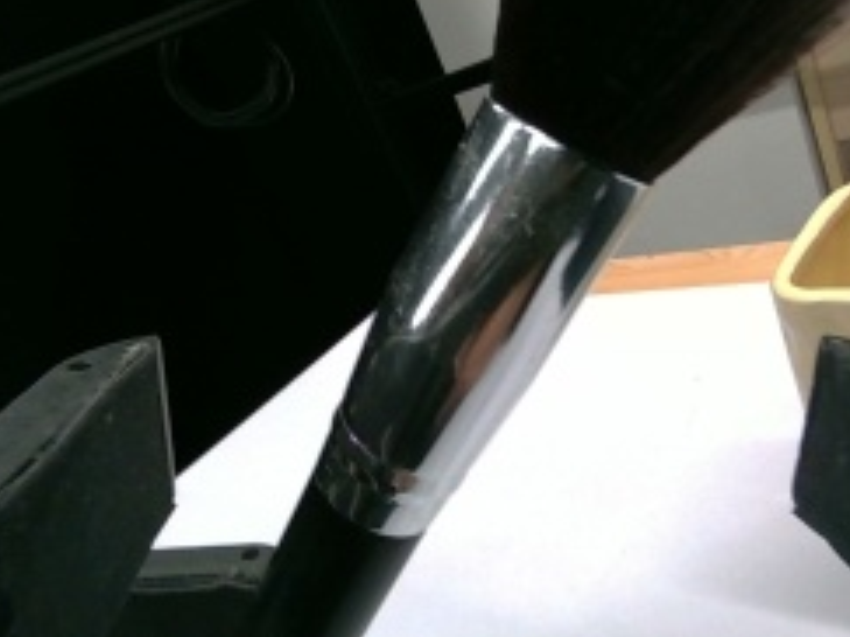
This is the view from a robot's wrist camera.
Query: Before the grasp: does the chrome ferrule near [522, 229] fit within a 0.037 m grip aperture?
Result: Yes
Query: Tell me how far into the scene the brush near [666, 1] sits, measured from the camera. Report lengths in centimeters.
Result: That's 6.6 cm.
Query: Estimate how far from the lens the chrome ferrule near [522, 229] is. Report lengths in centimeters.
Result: 7.8 cm from the camera.
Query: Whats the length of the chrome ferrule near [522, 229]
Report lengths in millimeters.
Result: Roughly 50 mm.
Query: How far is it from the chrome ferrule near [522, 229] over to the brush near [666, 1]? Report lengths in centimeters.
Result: It's about 2.5 cm.
